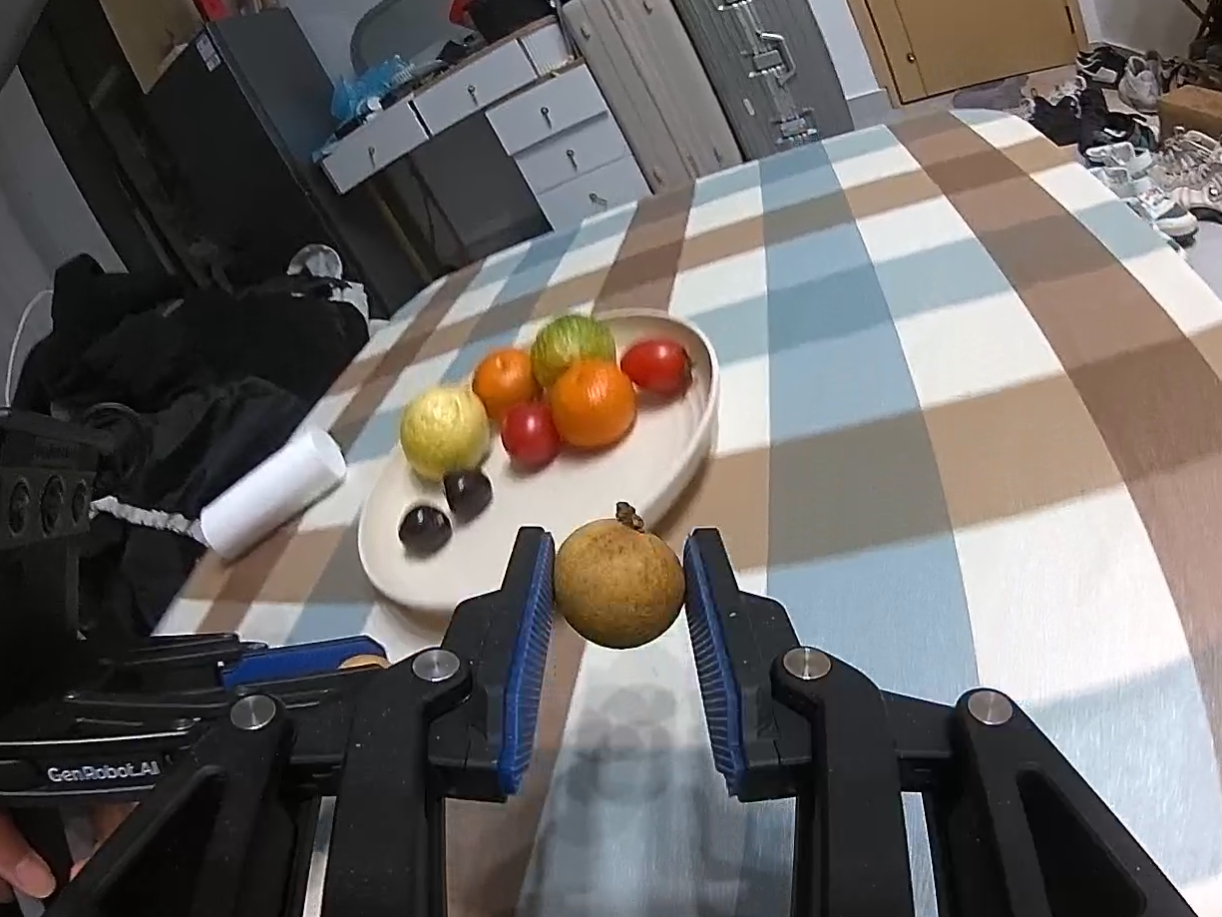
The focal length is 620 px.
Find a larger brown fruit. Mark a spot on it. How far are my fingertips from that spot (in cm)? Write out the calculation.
Where the fingertips would meet: pixel (621, 571), depth ~ 12.9 cm
Larger brown fruit: pixel (616, 585), depth ~ 12.5 cm
Ahead = object depth - fingertip depth = 12.5 - 12.9 = -0.4 cm
Right of the fingertips ~ -0.1 cm
Down from the fingertips ~ 0.2 cm
Distance = sqrt(ahead**2 + right**2 + down**2) = sqrt((-0.4)**2 + (-0.1)**2 + 0.2**2) = 0.5 cm
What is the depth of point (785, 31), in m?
1.619
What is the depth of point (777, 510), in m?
0.250
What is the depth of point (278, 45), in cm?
202.7
